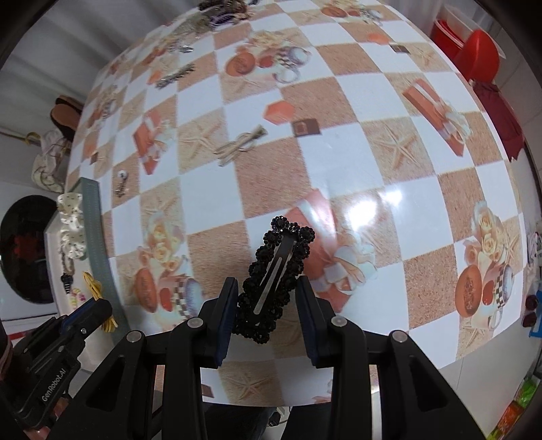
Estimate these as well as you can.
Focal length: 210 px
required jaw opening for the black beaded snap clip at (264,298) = 0.03 metres
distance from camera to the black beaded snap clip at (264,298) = 0.12 metres
